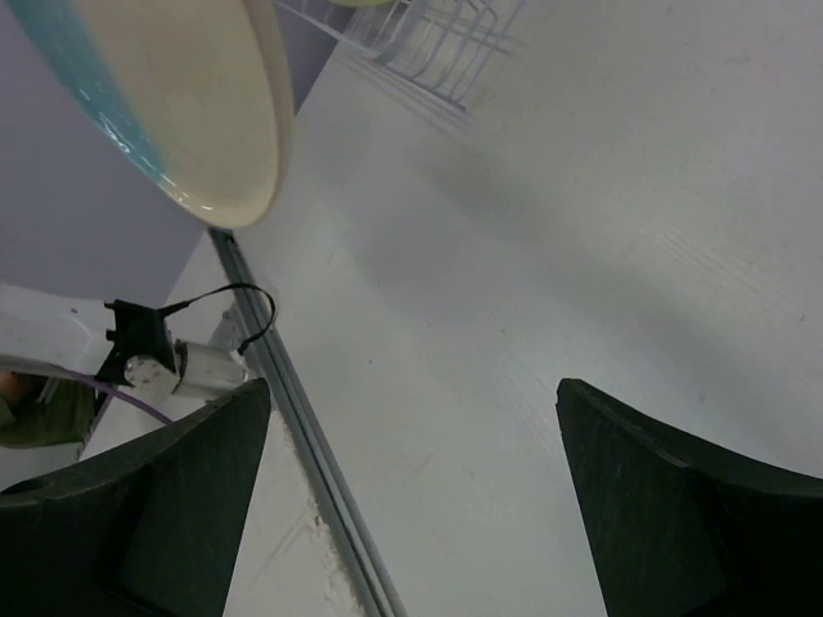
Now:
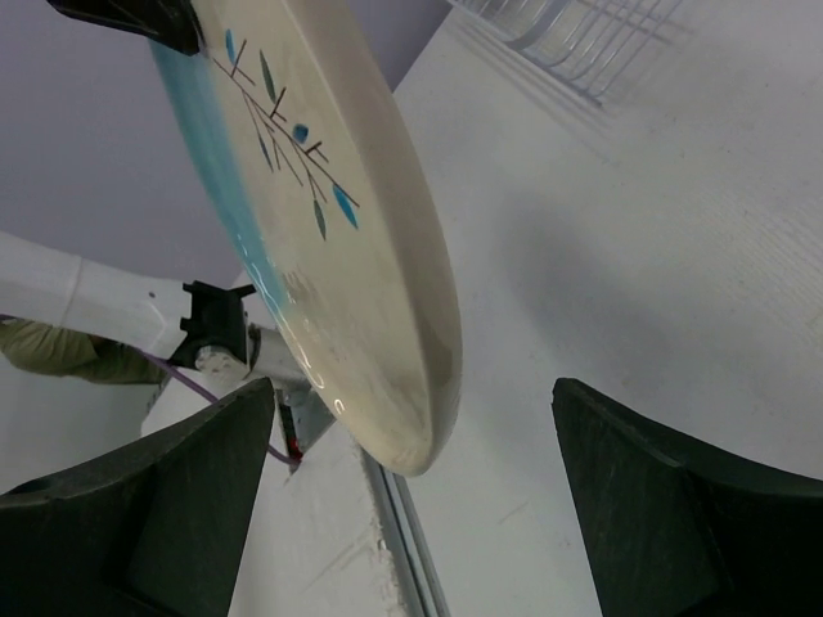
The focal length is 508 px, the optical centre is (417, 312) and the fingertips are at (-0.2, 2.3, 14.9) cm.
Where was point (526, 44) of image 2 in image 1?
[388, 59]
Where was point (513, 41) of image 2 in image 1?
[377, 58]
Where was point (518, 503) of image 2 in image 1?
[431, 449]
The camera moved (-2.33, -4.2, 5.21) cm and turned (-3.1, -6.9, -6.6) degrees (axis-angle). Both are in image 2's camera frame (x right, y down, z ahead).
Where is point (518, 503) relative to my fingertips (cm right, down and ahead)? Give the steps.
Same point in image 1: (431, 449)
Lens distortion: small
Without the rotation = (431, 449) rotated by (3.1, 6.9, 6.6) degrees = (478, 425)
Parallax in y = 425 − 503 = -78 px
Pixels from centre = 425 − 312 = 113 px
Depth = (focal length × move down − pixels from centre × move ahead) ÷ parallax = (508 × (-4.2) − 113 × 5.21) ÷ (-78) = (-2133.6 − 588.73) ÷ (-78) = -2722.33 ÷ (-78) = 34.9 cm
Right of the camera = (x − centre x) × depth ÷ focal length = (518 − 417) × 34.9 ÷ 508 = 6.9 cm
Down from the camera = (y − centre y) × depth ÷ focal length = (503 − 312) × 34.9 ÷ 508 = 13.1 cm
Offset = (right, down, depth) − fingertips = (6.9, 13.1, 34.9) − (-0.2, 2.3, 14.9) = (7.1, 10.8, 20.0) cm
Between the fingers? no
